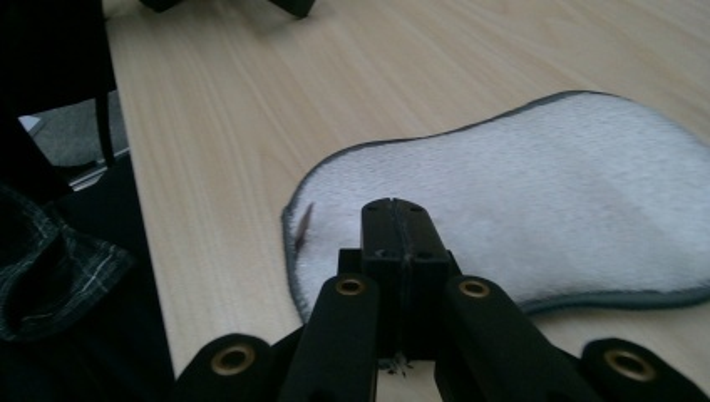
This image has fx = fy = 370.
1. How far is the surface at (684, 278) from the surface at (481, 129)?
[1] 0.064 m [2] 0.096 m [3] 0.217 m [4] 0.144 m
[2] 0.096 m
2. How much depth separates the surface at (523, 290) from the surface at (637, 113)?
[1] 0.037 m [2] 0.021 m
[1] 0.037 m
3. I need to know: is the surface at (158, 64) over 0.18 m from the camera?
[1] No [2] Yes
[2] Yes
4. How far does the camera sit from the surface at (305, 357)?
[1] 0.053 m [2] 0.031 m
[1] 0.053 m
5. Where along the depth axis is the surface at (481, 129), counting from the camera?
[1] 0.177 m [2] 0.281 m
[1] 0.177 m
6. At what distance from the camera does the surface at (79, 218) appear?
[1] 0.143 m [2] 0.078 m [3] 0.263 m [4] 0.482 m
[3] 0.263 m
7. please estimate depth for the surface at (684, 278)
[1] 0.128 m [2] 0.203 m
[1] 0.128 m
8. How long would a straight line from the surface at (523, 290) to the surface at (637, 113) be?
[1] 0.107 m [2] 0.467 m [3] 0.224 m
[1] 0.107 m
